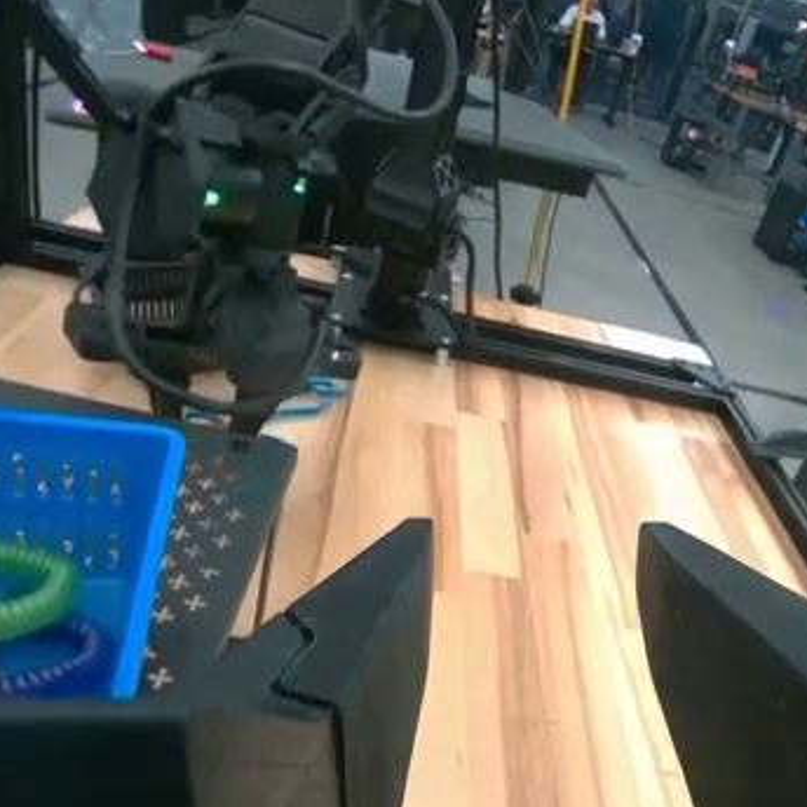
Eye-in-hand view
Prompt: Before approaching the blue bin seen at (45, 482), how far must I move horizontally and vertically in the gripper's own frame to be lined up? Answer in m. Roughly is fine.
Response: 0.15 m left and 0.05 m down

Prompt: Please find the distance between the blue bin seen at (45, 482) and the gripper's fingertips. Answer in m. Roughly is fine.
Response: 0.20 m

